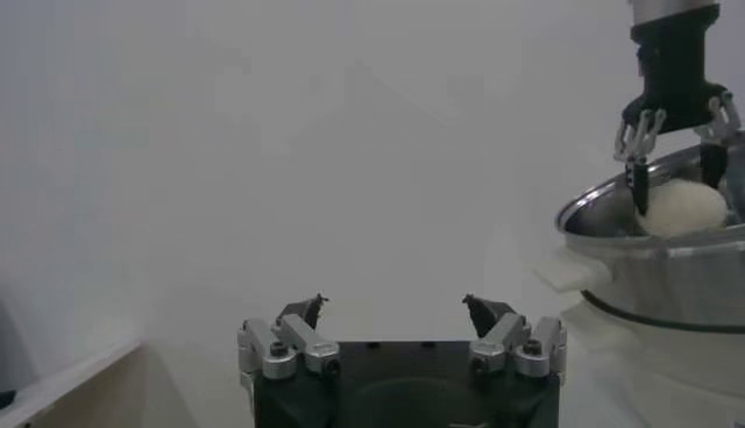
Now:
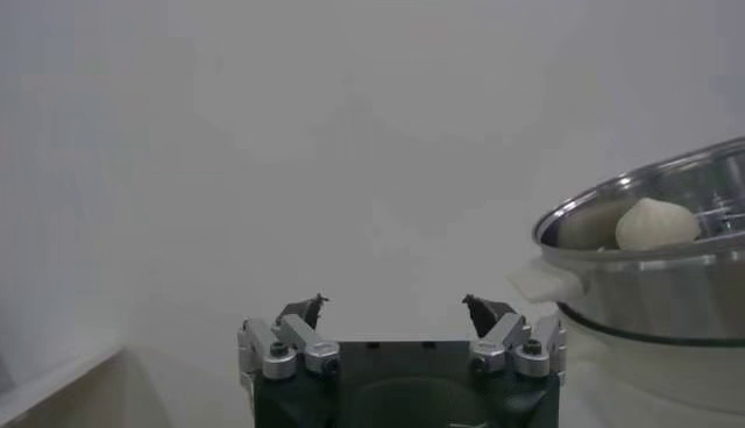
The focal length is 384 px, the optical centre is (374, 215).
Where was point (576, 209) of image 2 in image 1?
[600, 198]
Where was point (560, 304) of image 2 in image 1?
[586, 293]
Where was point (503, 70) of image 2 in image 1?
[519, 60]
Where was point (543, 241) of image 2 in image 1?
[567, 229]
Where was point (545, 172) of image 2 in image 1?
[562, 163]
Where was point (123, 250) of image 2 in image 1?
[141, 246]
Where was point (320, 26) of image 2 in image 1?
[334, 18]
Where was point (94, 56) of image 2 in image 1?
[110, 53]
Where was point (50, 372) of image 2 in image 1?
[72, 366]
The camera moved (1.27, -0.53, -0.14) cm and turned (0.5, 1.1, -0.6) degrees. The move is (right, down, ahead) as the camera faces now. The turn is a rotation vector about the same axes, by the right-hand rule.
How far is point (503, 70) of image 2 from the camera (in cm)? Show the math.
Match in image 1: (519, 60)
Lens distortion: small
Without the rotation = (519, 60) rotated by (-0.5, -1.1, 0.6) degrees = (512, 66)
Disparity in x = 512 - 503 = 9 px, too small to triangulate
Depth by eye: about 56.0 cm
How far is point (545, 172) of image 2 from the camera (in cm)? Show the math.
Match in image 1: (562, 163)
Lens distortion: small
Without the rotation = (562, 163) rotated by (-0.5, -1.1, 0.6) degrees = (553, 169)
Disparity in x = 553 - 545 = 8 px, too small to triangulate
Depth by eye: about 57.6 cm
